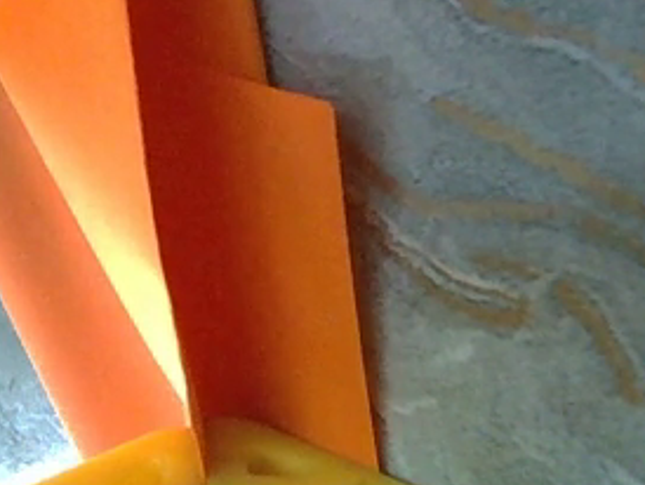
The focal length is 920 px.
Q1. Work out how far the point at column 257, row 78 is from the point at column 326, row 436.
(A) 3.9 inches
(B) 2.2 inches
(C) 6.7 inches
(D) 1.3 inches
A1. D

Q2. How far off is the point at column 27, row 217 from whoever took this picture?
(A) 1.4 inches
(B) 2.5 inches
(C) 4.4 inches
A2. C

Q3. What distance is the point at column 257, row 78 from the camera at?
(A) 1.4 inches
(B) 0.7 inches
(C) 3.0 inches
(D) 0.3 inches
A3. C

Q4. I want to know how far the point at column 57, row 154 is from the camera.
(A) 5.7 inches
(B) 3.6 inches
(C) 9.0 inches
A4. B

